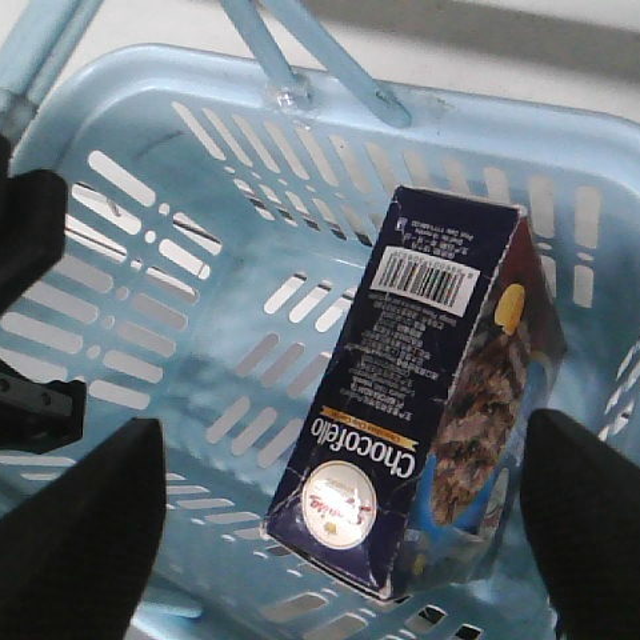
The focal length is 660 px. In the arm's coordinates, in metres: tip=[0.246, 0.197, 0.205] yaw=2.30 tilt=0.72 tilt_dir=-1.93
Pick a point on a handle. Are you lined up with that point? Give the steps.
Handle: pixel (315, 36)
Where the gripper would land if lowered vertically: (423, 467)
Gap right in the picture ≈ -0.025 m
Gap up in the picture ≈ 0.125 m
Picture right, in the arm's axes = (cos(yaw), sin(yaw)) = (cos(2.30), sin(2.30)) = (-0.666, 0.746)
Picture up, in the arm's axes = (-sin(yaw), cos(yaw)) = (-0.746, -0.666)
Move = gap right * picture right + gap up * picture up = -0.025 * (-0.666, 0.746) + 0.125 * (-0.746, -0.666) = (-0.077, -0.102) m
New position = tip + move = (0.246, 0.197) + (-0.077, -0.102) = (0.169, 0.095) m
Length of the move = sqrt((-0.077)^2 + (-0.102)^2) = 0.128 m
Lined up (within 0.02 m)? 0.128 >= 0.02, so no
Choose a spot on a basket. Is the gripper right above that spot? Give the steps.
Basket: pixel (228, 203)
Where the gripper would land if lowered vertically: (423, 467)
Gap right in the picture ≈ -0.141 m
Gap up in the picture ≈ 0.146 m
Picture right, in the arm's axes = (cos(yaw), sin(yaw)) = (cos(2.30), sin(2.30)) = (-0.666, 0.746)
Picture up, in the arm's axes = (-sin(yaw), cos(yaw)) = (-0.746, -0.666)
Move = gap right * picture right + gap up * picture up = -0.141 * (-0.666, 0.746) + 0.146 * (-0.746, -0.666) = (-0.015, -0.202) m
New position = tip + move = (0.246, 0.197) + (-0.015, -0.202) = (0.231, -0.005) m
Length of the move = sqrt((-0.015)^2 + (-0.202)^2) = 0.203 m
Lined up (within 0.02 m)? 0.203 >= 0.02, so no
